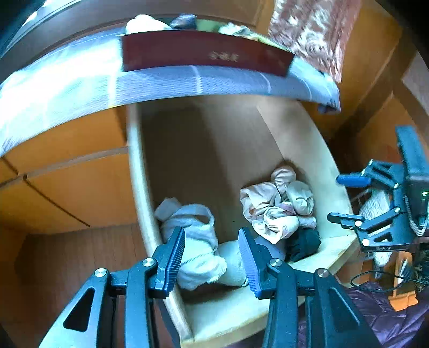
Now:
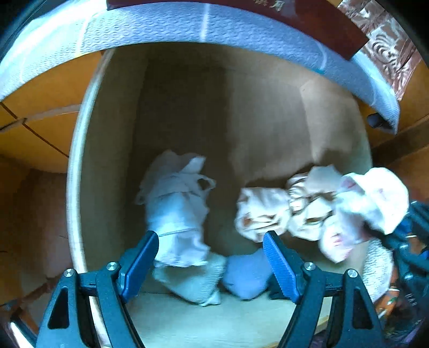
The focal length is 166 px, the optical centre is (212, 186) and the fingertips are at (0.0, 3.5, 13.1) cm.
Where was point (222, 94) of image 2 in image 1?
[202, 126]
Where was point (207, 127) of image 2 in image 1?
[199, 154]
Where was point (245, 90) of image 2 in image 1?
[217, 119]
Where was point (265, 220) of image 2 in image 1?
[264, 206]
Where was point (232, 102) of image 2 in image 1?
[211, 131]
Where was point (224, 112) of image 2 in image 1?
[208, 139]
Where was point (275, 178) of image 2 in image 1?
[261, 176]
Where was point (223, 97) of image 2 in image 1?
[204, 128]
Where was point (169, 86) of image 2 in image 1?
[162, 130]
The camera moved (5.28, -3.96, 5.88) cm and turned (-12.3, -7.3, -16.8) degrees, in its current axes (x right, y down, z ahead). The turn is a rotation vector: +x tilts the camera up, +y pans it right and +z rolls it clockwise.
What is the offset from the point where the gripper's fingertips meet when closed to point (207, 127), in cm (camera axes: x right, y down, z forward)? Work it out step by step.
Same point in image 1: (199, 154)
Lens distortion: small
Corrected for the turn = (199, 154) rotated by (12.3, 7.3, 16.8) degrees = (236, 116)
Disparity in x = 236 - 207 = 29 px
Pixels from centre = 236 - 212 = 24 px
Depth = (focal length × move right - pixels from centre × move ahead) / disparity = (166 × 5.28 - 24 × 5.88) / 29 = (876.48 - 141.12) / 29 = 735.36 / 29 = 25.4 cm
Right of the camera ≈ -0.7 cm
Down from the camera ≈ -9.4 cm
Offset = (right, down, depth) - fingertips = (-0.7, -9.4, 25.4) - (0.0, 3.5, 13.1) = (-0.7, -12.9, 12.3) cm
Between the fingers? no
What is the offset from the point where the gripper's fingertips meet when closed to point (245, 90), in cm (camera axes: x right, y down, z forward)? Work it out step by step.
Same point in image 1: (217, 119)
Lens distortion: too large to triangulate
Estimated depth ≈ 26.9 cm
Right of the camera ≈ 6.2 cm
Down from the camera ≈ -18.0 cm
Offset = (right, down, depth) - fingertips = (6.2, -18.0, 26.9) - (0.0, 3.5, 13.1) = (6.2, -21.5, 13.8) cm
Between the fingers? no
